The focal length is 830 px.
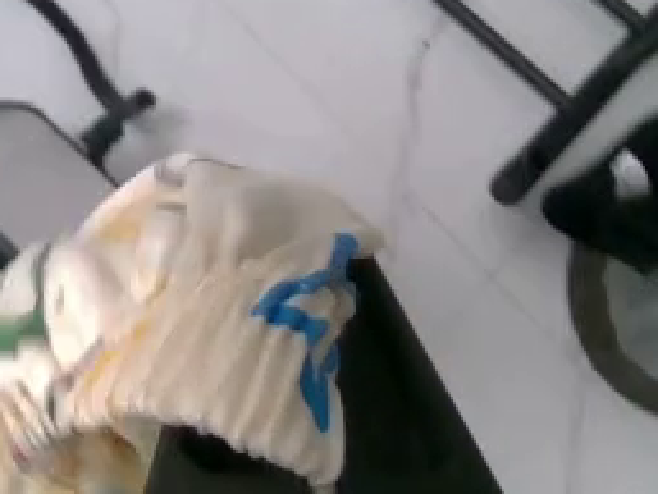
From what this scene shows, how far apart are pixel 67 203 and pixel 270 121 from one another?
351mm

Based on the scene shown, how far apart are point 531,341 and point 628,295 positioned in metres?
0.198

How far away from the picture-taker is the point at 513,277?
3.170 feet

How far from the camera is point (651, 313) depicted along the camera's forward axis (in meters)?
0.729

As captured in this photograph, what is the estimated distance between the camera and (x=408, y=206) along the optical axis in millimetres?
957

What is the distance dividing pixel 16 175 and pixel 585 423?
66.1 cm

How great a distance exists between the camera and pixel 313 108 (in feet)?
3.135

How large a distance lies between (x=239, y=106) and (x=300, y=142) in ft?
0.264

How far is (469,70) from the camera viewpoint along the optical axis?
3.277 ft

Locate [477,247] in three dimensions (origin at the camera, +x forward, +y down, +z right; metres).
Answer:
(0.964, 0.000, 0.160)

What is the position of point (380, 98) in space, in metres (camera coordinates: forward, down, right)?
(0.972, -0.170, 0.054)

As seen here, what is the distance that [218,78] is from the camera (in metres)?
0.940

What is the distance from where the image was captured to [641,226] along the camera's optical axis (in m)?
0.551

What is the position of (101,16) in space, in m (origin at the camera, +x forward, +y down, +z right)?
(0.925, -0.264, -0.262)

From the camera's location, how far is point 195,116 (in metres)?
0.928

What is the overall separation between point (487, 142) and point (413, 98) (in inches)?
3.87

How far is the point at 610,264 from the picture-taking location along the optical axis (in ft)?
2.667

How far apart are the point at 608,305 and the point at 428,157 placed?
0.258 metres
